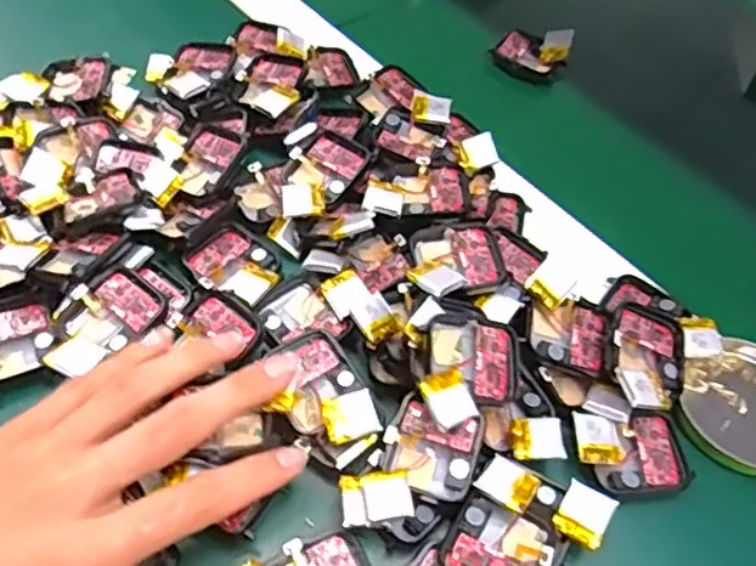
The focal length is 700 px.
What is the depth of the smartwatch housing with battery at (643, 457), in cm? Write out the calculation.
Edge pixels: (585, 469), (689, 469)
True span ≈ 4.6 cm
Span in the image = 689 - 585 = 104 px
Depth = focal length · true span / span in the image = 700 · 4.6 / 104 = 31.0 cm
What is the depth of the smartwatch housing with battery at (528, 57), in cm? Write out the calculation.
Edge pixels: (489, 53), (569, 53)
True span ≈ 5.4 cm
Span in the image = 569 - 489 = 80 px
Depth = focal length · true span / span in the image = 700 · 5.4 / 80 = 47.3 cm
